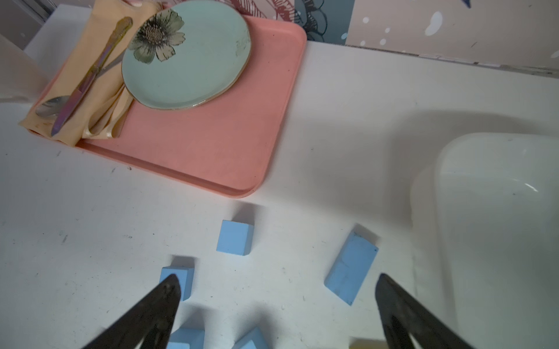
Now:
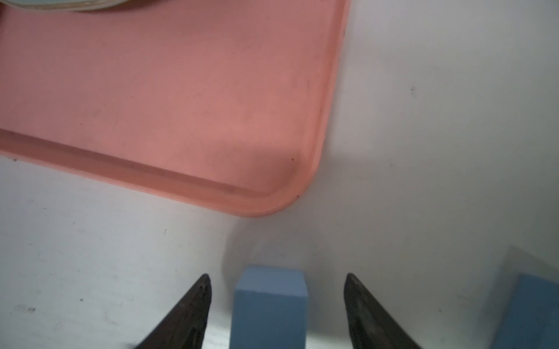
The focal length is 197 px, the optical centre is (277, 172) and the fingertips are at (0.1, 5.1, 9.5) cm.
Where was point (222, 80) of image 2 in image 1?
[228, 141]
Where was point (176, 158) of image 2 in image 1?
[204, 173]
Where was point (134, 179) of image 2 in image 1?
[185, 180]
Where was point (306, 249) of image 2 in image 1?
[256, 216]
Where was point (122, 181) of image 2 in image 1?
[179, 180]
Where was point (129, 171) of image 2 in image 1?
[182, 176]
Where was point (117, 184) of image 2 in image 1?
[177, 181]
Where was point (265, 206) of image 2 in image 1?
[240, 195]
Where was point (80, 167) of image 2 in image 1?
[160, 172]
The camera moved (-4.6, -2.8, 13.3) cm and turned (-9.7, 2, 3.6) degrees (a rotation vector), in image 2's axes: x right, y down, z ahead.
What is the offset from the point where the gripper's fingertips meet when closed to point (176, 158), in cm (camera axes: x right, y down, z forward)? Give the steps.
Match in image 1: (204, 173)
Lens distortion: small
Without the rotation = (204, 173) rotated by (9.7, -2, -3.6) degrees = (194, 144)
Disparity in x = 194 - 176 = 18 px
Pixels from centre = 194 - 277 = -83 px
Depth = (focal length * move right - pixels from centre * move ahead) / disparity = (197 * (-4.6) - (-83) * 13.3) / 18 = (-906.2 - (-1103.9)) / 18 = 197.7 / 18 = 11.0 cm
Right of the camera = (x - centre x) * depth / focal length = (176 - 277) * 11.0 / 197 = -5.6 cm
Down from the camera = (y - centre y) * depth / focal length = (158 - 172) * 11.0 / 197 = -0.8 cm
From the fingertips = (right, down, depth) - fingertips = (-5.6, -0.8, 11.0) - (0.1, 5.1, 9.5) = (-5.7, -5.9, 1.5) cm
Is that point where the fingertips would close? no
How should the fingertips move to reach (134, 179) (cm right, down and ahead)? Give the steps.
Match in image 1: (185, 180)
Lens distortion: small
Without the rotation = (185, 180) rotated by (9.7, -2, -3.6) degrees = (176, 153)
Disparity in x = 176 - 134 = 42 px
Pixels from centre = 176 - 277 = -101 px
Depth = (focal length * move right - pixels from centre * move ahead) / disparity = (197 * (-4.6) - (-101) * 13.3) / 42 = (-906.2 - (-1343.3)) / 42 = 437.1 / 42 = 10.4 cm
Right of the camera = (x - centre x) * depth / focal length = (134 - 277) * 10.4 / 197 = -7.5 cm
Down from the camera = (y - centre y) * depth / focal length = (179 - 172) * 10.4 / 197 = 0.4 cm
From the fingertips = (right, down, depth) - fingertips = (-7.5, 0.4, 10.4) - (0.1, 5.1, 9.5) = (-7.6, -4.7, 0.9) cm
Is that point where the fingertips would close? no
